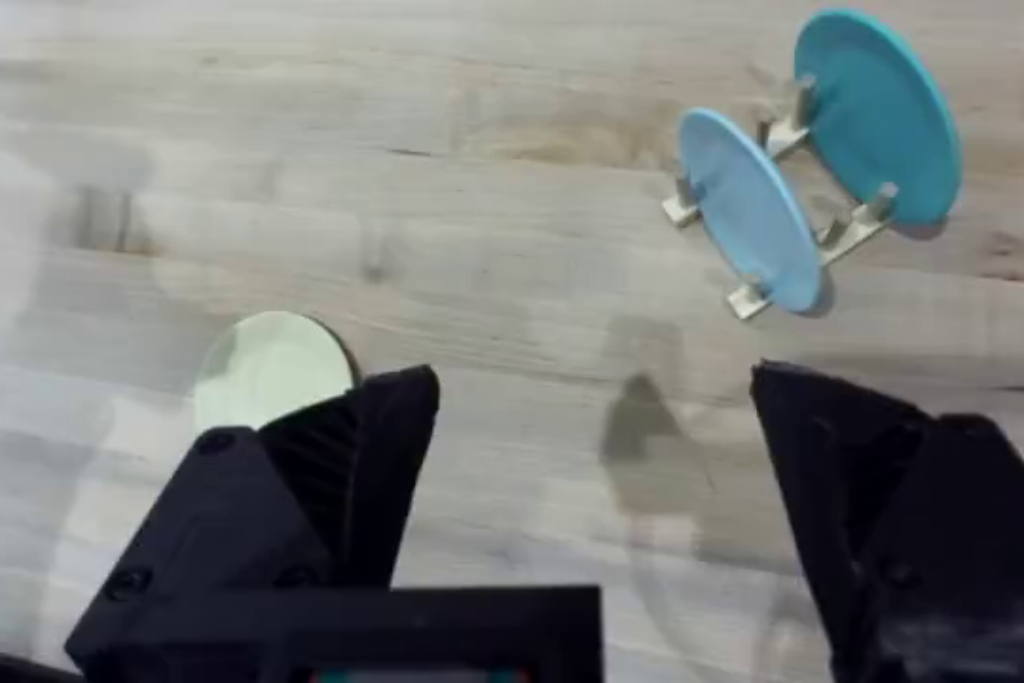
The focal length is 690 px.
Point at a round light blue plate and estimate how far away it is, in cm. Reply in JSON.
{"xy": [757, 224], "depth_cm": 34.6}
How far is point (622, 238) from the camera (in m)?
0.427
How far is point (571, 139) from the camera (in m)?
0.439
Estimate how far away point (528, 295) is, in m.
0.435
